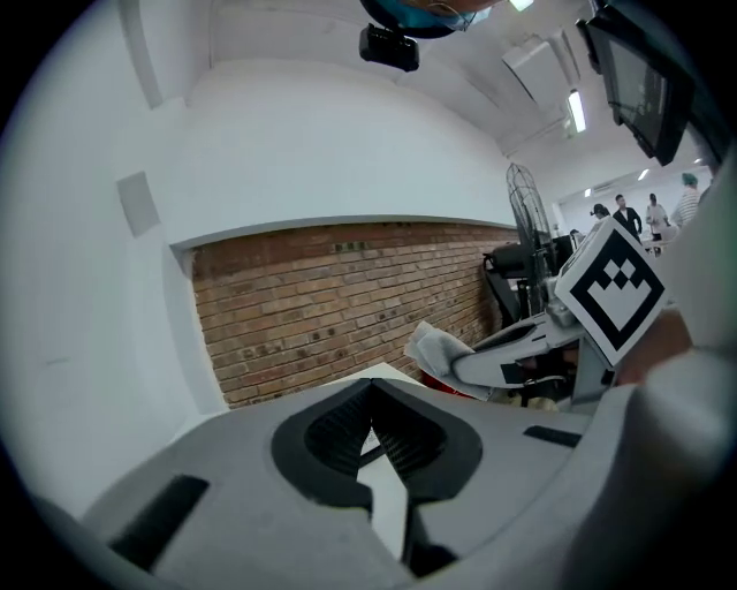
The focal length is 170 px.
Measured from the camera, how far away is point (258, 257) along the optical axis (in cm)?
72.4

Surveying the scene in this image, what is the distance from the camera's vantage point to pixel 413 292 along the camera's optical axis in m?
1.053

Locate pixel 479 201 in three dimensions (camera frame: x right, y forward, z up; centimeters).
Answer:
(101.4, 132.1, 85.8)

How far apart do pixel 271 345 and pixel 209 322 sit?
12.06 inches

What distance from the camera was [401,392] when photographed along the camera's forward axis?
85 millimetres

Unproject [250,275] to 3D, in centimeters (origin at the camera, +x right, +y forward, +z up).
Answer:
(-54.1, 70.3, 8.5)

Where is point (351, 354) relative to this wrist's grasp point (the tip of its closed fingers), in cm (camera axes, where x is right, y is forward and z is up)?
(-9.5, 74.7, -25.3)

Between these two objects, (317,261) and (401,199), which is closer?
(317,261)

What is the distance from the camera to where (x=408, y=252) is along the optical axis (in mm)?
1067

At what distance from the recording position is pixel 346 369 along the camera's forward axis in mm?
835

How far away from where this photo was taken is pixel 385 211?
857 millimetres

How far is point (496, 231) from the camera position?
5.369 feet

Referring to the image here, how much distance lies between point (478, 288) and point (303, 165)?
1.519m

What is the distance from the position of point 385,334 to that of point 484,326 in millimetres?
985

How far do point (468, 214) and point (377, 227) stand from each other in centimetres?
79.6

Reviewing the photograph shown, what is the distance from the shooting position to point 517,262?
21.99 inches

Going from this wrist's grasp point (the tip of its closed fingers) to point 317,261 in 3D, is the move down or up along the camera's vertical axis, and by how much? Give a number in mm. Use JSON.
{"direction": "up", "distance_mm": 221}

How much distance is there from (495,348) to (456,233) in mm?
1425

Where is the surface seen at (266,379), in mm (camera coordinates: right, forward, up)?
(-467, 681, -390)

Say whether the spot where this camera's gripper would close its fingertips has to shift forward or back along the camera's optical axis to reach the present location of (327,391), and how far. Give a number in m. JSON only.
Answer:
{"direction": "back", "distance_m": 0.025}

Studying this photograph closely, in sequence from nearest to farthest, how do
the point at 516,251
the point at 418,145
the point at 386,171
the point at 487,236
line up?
the point at 516,251
the point at 386,171
the point at 418,145
the point at 487,236

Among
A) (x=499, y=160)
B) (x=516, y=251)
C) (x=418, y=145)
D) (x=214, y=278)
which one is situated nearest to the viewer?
(x=516, y=251)

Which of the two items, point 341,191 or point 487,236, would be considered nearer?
point 341,191

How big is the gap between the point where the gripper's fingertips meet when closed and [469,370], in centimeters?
9.8

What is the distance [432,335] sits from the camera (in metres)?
0.175

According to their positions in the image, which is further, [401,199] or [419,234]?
[419,234]

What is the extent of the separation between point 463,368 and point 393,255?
36.30 inches
